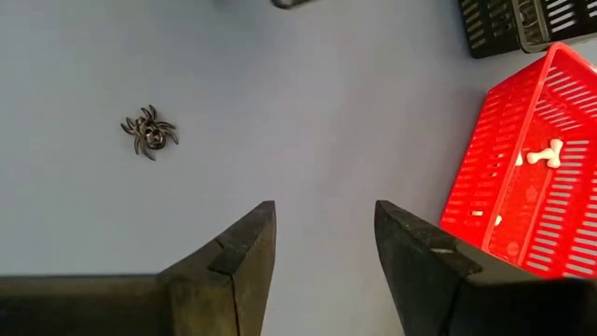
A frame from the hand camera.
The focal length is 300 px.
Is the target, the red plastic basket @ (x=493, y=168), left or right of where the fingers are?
Right!
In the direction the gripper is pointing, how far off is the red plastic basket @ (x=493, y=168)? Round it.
Close to 0.09 m.
